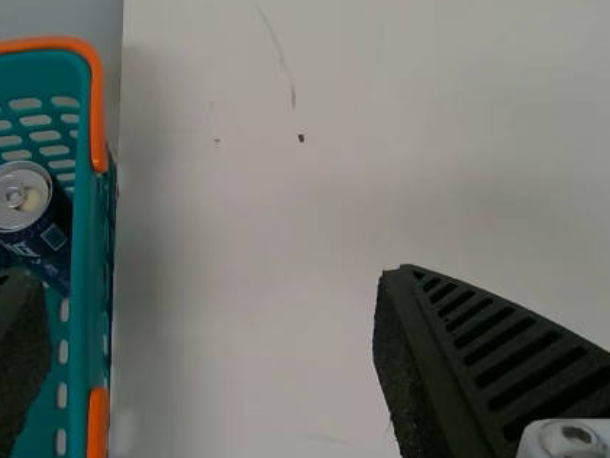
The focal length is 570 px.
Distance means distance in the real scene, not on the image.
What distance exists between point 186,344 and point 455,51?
11.05 inches

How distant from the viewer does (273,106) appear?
0.40 m

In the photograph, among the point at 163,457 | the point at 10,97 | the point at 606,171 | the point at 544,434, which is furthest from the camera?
the point at 10,97

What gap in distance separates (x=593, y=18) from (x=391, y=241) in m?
0.24

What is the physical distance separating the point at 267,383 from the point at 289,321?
0.126ft

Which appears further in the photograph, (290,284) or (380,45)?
(380,45)

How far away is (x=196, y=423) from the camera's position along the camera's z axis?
31.1 cm

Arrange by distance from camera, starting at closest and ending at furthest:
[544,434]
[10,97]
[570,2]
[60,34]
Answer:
[544,434] → [10,97] → [570,2] → [60,34]

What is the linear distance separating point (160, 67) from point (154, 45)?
0.02 meters

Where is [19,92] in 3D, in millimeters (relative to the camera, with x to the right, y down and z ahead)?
(-212, -102, 401)

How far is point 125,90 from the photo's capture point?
0.41m

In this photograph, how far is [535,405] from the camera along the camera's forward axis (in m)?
0.08

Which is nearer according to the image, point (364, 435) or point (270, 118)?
point (364, 435)

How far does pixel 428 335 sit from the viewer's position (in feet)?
0.33

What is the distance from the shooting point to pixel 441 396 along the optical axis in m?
0.09

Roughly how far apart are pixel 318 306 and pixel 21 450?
0.29 metres

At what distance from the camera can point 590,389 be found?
8.6 cm

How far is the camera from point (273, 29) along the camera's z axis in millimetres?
432

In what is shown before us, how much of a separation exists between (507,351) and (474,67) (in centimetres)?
35.9

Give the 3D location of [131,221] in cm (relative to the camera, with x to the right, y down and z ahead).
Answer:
(-11.5, -0.5, 36.5)

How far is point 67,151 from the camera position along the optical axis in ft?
1.50

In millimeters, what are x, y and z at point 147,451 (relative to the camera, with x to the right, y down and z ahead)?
(-87, 123, 304)
